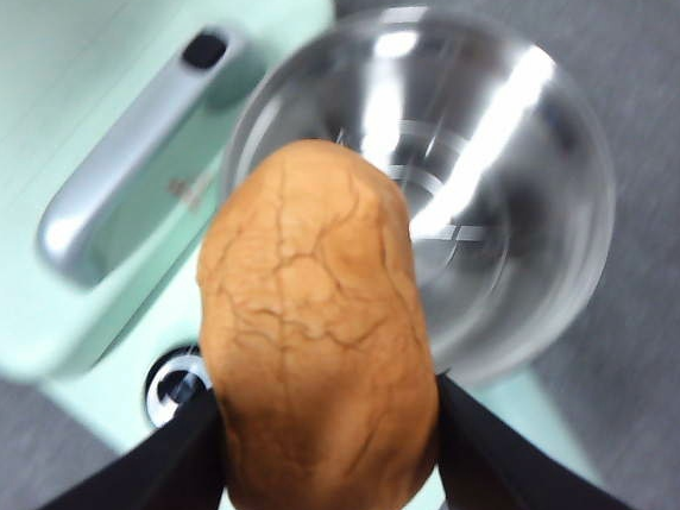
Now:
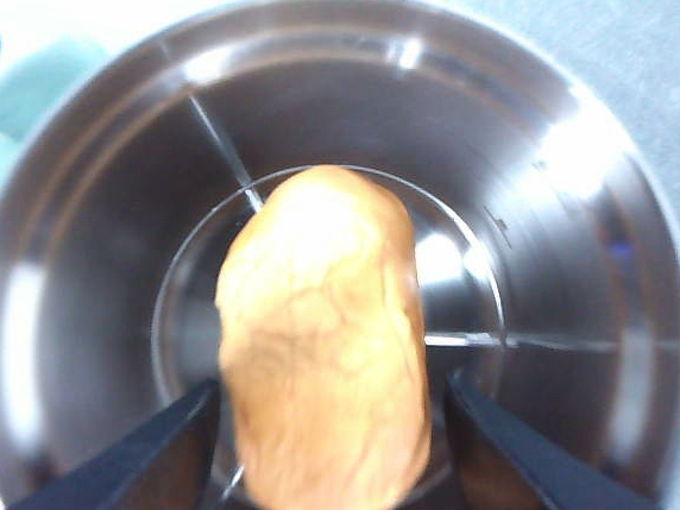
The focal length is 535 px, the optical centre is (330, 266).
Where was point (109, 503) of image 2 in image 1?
on the gripper
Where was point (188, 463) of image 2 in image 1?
on the gripper
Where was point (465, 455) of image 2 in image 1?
on the gripper
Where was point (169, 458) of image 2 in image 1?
on the gripper
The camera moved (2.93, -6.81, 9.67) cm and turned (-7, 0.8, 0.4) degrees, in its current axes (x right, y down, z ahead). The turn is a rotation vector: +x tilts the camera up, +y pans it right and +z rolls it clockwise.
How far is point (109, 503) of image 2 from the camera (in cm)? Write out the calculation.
Same point in image 1: it moves with the camera, so can't triangulate
Depth by eye ≈ 7.4 cm
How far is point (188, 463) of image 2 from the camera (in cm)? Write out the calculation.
Same point in image 1: it moves with the camera, so can't triangulate
Depth by eye ≈ 10.1 cm
